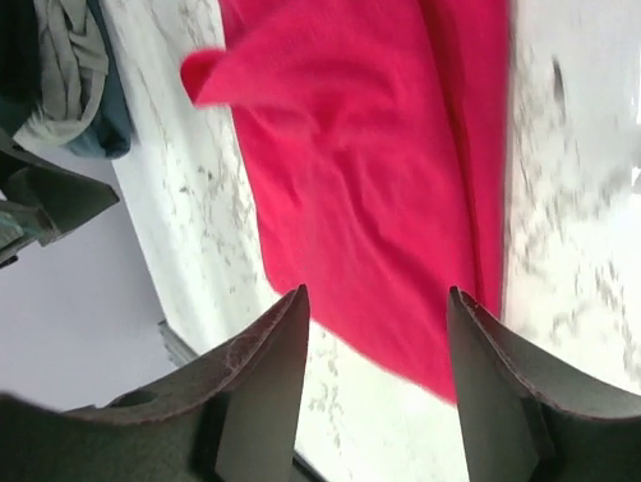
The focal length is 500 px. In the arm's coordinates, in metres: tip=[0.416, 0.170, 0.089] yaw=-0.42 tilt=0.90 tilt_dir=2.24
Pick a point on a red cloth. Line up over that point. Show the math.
Red cloth: at (361, 70)
Going straight down, the gripper lands at: (530, 217)
Gap right in the picture ≈ -0.073 m
Gap up in the picture ≈ 0.050 m
Picture right, in the arm's axes = (cos(yaw), sin(yaw)) = (cos(-0.42), sin(-0.42)) = (0.913, -0.408)
Picture up, in the arm's axes = (-sin(yaw), cos(yaw)) = (0.408, 0.913)
Move = gap right * picture right + gap up * picture up = -0.073 * (0.913, -0.408) + 0.050 * (0.408, 0.913) = (-0.046, 0.075) m
New position = tip + move = (0.416, 0.170) + (-0.046, 0.075) = (0.370, 0.245) m
Distance to move = sqrt((-0.046)^2 + 0.075^2) = 0.088 m
Lined up already (within 0.02 m)? 0.088 >= 0.02, so no
